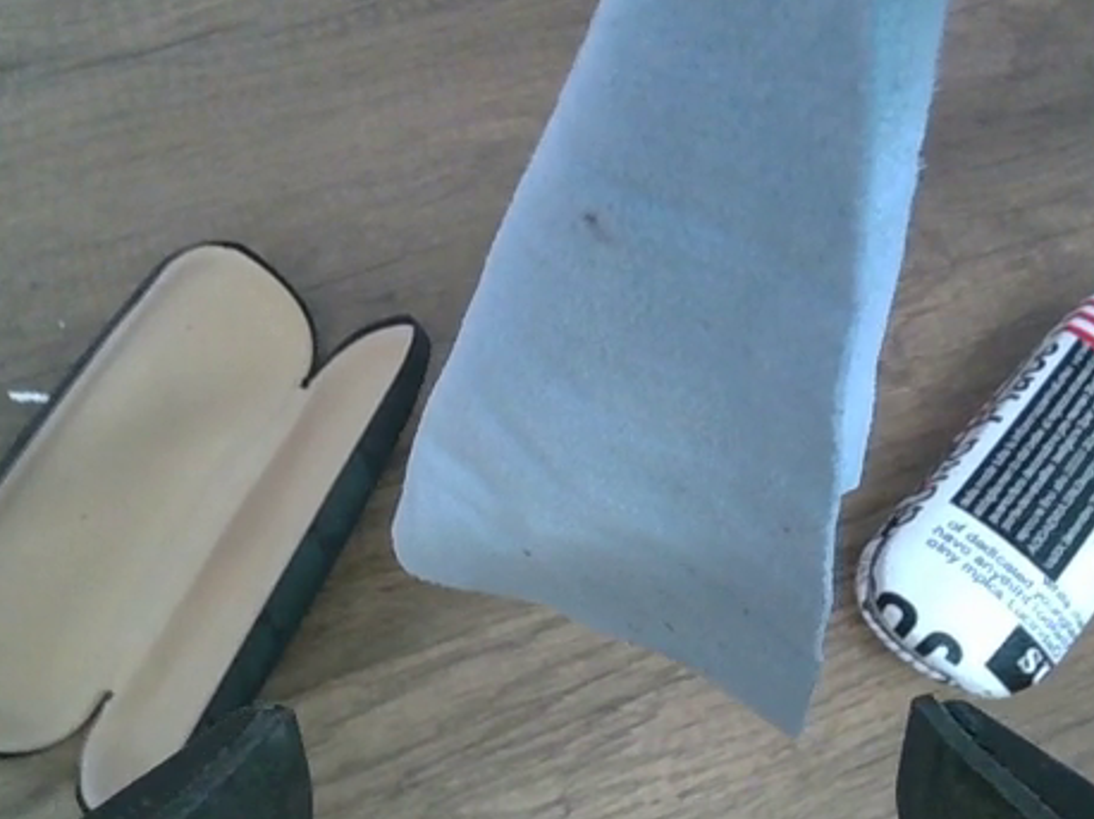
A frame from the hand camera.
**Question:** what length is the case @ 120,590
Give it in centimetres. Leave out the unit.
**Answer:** 15.6

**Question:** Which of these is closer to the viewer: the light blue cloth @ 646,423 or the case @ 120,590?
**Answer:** light blue cloth

